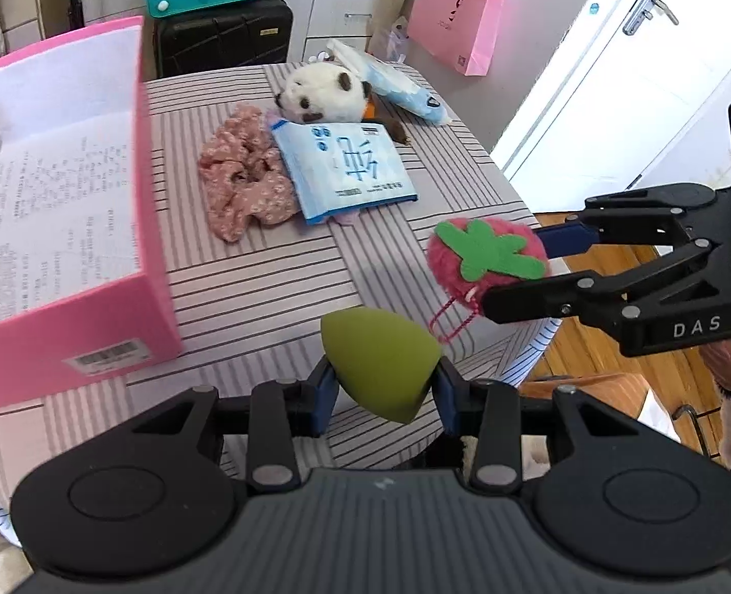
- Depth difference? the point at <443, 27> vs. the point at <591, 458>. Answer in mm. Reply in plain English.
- Roughly 794 mm.
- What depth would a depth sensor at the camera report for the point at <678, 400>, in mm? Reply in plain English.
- Roughly 1190 mm.
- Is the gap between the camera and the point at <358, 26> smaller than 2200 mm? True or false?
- True.
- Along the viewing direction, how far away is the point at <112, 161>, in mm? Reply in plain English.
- Its depth is about 279 mm.
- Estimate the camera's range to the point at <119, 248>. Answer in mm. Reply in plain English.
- That's 248 mm.
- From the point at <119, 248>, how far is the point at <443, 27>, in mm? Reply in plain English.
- Estimated: 1017 mm.
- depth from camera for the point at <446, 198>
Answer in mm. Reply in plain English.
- Around 364 mm.
